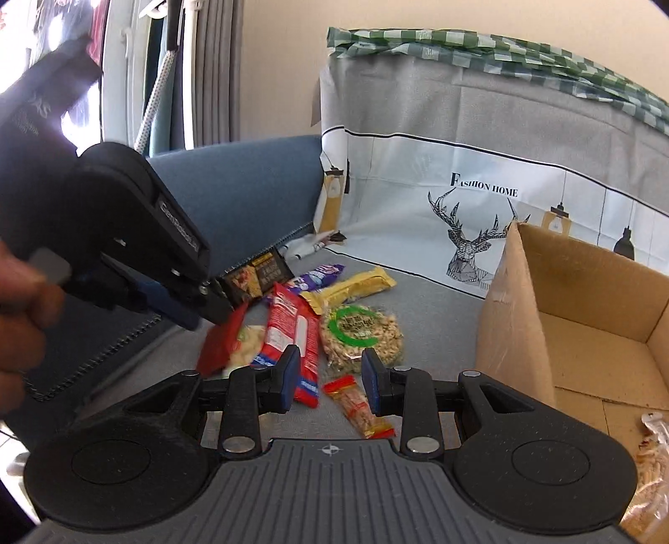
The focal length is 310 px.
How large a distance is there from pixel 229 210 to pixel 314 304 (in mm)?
143

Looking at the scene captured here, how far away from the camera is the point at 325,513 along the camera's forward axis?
0.039 meters

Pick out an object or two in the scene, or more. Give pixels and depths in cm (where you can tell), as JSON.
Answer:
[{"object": "deer-printed cloth", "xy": [481, 180], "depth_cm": 48.8}, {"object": "small orange packet", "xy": [359, 406], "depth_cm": 22.9}, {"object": "red bar", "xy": [292, 330], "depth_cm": 28.1}, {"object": "clear snack bag", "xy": [648, 460]}]

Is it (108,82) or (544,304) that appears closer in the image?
(544,304)

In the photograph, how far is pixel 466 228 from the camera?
19.51 inches

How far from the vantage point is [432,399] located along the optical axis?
0.247 feet

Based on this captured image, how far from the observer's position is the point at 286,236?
0.464 m

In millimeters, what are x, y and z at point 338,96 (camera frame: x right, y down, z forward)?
(14, -350, 520)

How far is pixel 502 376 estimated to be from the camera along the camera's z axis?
0.554 feet

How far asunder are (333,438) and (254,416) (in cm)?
16.8

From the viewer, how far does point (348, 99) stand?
0.530 m

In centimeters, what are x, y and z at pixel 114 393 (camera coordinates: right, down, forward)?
(-19.2, 9.9, 21.5)

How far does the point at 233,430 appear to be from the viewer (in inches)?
2.40

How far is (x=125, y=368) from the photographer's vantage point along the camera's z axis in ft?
0.767

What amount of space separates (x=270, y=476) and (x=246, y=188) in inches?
14.08

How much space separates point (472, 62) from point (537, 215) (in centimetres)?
30.6

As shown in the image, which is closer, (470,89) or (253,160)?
(253,160)
